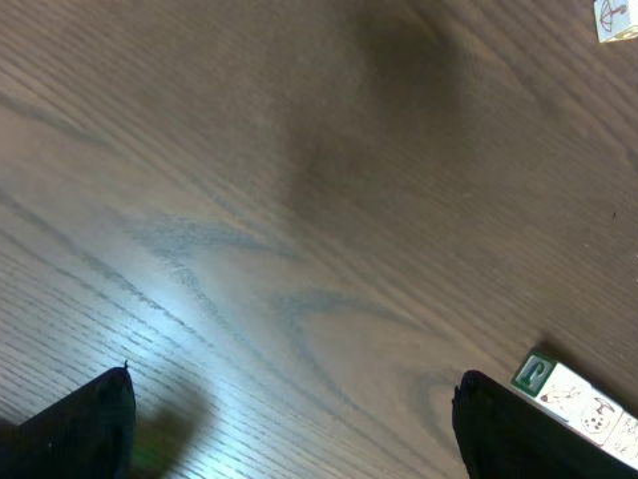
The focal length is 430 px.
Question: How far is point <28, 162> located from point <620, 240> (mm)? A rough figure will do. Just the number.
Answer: 423

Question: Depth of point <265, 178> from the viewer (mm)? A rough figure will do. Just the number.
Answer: 293

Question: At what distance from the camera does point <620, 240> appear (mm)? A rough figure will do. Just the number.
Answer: 333

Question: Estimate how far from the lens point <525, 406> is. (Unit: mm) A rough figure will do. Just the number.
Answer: 77

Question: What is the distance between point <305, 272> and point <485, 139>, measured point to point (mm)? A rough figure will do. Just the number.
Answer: 161

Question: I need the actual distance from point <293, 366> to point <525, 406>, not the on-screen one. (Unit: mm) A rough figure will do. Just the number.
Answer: 237

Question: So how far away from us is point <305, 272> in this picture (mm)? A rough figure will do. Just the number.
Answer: 299

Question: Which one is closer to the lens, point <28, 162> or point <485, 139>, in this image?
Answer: point <28, 162>

